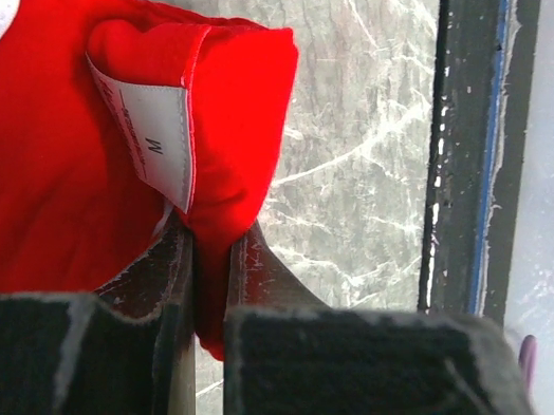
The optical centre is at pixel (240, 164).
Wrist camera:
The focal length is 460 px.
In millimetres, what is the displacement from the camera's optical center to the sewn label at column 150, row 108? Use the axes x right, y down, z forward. -20, -12, 101
